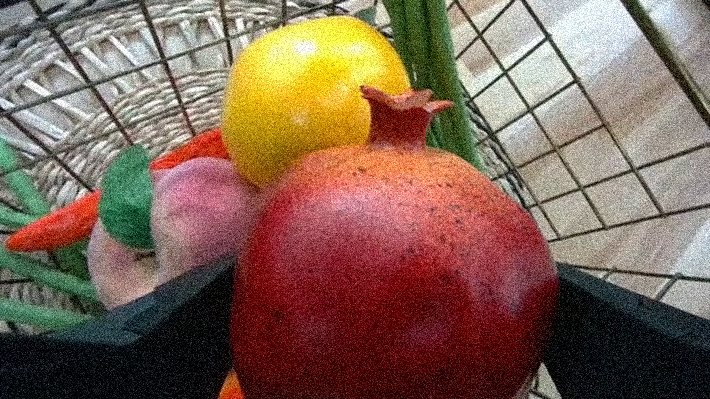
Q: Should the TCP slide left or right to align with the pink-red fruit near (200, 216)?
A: left
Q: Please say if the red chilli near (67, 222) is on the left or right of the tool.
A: left
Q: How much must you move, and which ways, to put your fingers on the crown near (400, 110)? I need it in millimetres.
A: right 0 mm, up 47 mm and back 9 mm
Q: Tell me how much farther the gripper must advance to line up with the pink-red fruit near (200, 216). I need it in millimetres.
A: 18 mm
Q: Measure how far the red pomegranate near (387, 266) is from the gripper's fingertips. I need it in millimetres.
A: 45 mm
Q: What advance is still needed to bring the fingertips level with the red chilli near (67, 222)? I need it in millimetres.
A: 50 mm
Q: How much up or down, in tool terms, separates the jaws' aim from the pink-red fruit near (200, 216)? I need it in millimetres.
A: up 9 mm
